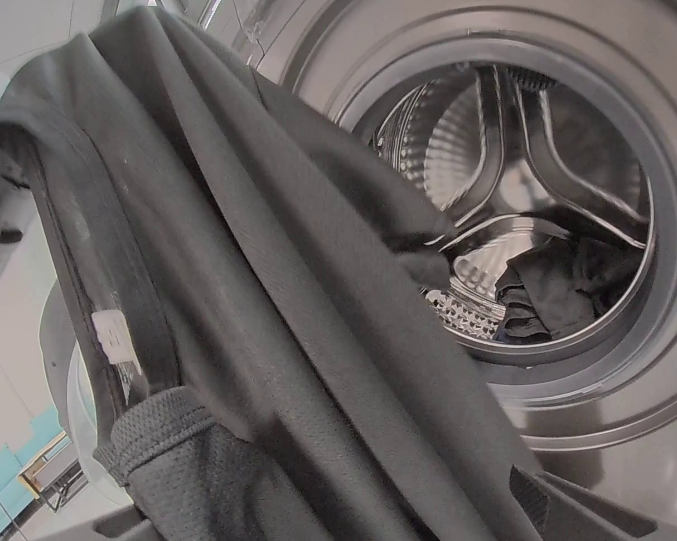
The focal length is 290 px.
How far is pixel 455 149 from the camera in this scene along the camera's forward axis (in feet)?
1.47

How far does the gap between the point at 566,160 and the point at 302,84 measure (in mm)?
358

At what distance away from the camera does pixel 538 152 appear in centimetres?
35.1

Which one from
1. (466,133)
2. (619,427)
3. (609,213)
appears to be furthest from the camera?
(466,133)

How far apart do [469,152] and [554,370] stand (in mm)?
360

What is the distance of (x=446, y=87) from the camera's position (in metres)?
0.40

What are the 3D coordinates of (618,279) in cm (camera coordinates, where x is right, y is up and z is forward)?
(30.1, 0.4, 23.1)

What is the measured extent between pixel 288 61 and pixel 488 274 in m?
0.47

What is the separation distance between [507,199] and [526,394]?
1.044 ft

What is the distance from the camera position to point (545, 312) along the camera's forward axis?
0.889ft

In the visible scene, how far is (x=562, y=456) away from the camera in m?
0.20

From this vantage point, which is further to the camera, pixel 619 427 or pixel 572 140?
pixel 572 140

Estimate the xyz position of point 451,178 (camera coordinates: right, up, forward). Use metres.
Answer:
(0.191, 0.165, 0.478)

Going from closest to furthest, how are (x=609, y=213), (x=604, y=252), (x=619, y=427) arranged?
(x=619, y=427) → (x=604, y=252) → (x=609, y=213)

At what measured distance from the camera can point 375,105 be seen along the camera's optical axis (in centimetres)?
21.6

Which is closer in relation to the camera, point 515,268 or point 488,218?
point 515,268

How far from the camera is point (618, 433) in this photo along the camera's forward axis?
158mm

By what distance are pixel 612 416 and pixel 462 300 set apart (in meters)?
0.39

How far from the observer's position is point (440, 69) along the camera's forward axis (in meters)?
0.17

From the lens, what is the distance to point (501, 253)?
18.45 inches

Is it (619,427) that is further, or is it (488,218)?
(488,218)

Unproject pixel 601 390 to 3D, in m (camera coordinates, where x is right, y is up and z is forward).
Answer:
(0.216, -0.091, 0.166)

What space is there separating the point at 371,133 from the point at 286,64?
10.1 centimetres
